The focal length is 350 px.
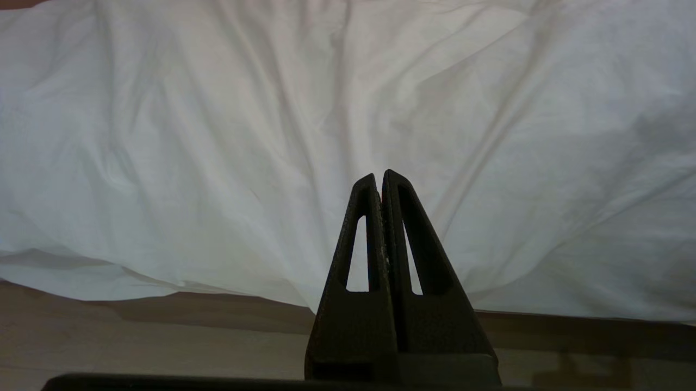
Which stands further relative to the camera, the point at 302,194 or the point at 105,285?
the point at 105,285

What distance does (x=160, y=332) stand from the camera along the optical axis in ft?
2.97

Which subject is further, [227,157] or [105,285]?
[105,285]

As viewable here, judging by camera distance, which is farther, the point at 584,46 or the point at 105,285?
the point at 105,285

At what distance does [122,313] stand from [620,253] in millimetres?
1077

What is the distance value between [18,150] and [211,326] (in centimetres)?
64.6

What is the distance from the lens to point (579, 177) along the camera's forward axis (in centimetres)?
30.8

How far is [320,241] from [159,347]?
800 millimetres

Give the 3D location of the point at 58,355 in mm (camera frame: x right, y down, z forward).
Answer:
(-755, 400, 918)

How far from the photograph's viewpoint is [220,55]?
39.7 centimetres

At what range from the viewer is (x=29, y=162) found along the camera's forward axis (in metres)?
0.36

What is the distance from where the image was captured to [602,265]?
0.41 m

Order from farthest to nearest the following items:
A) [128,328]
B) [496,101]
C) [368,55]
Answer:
[128,328] > [368,55] > [496,101]

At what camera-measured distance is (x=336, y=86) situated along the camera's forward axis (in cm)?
38.3

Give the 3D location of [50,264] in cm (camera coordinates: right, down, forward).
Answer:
(-33.0, 6.9, 38.9)

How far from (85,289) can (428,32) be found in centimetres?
50.7

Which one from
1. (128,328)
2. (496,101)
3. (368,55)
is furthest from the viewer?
(128,328)

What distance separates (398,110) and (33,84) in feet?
1.30

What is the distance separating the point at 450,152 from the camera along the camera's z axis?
32.0 centimetres

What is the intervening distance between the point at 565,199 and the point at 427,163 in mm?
125

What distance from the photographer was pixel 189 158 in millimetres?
341

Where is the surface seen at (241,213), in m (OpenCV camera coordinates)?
(-0.101, 0.011, 0.333)

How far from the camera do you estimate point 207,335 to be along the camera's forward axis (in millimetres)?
893
